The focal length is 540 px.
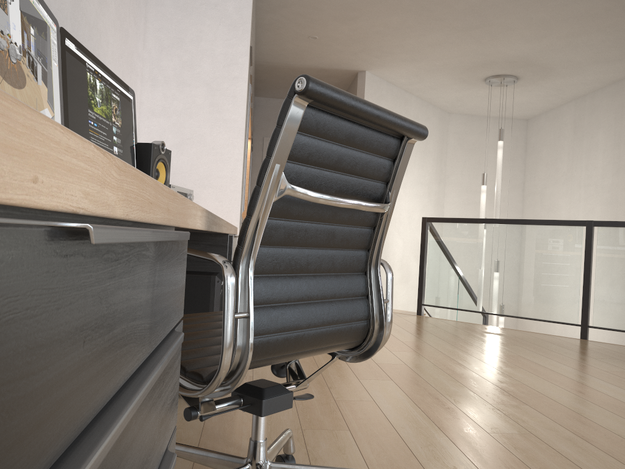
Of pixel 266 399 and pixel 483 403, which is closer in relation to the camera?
pixel 266 399

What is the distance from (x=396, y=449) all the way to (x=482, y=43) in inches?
176

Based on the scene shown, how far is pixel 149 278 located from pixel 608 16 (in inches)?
202

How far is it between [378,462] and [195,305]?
99 centimetres

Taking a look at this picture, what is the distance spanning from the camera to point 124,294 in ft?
1.33

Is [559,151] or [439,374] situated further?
[559,151]

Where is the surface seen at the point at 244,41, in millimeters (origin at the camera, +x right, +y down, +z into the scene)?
(-398, -1125, 3163)

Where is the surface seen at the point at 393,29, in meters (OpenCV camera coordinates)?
(0.75, -1.91, 5.02)

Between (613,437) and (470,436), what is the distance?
0.58 m

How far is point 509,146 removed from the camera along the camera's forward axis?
8.14m

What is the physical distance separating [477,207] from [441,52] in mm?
3126

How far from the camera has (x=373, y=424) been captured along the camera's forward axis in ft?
6.92

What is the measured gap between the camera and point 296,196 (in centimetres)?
102

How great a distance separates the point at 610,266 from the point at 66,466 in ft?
16.1

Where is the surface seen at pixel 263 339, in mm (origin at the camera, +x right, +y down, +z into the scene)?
(-96, 205, 1061)

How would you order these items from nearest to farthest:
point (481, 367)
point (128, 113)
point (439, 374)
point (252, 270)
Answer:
point (252, 270)
point (128, 113)
point (439, 374)
point (481, 367)

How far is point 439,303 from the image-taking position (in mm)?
5393

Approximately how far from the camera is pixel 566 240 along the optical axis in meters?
4.68

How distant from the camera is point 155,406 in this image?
581 millimetres

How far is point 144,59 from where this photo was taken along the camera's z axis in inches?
122

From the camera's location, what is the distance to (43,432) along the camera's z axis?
10.1 inches

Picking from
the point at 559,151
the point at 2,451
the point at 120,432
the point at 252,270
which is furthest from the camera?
the point at 559,151

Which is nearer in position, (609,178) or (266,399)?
(266,399)
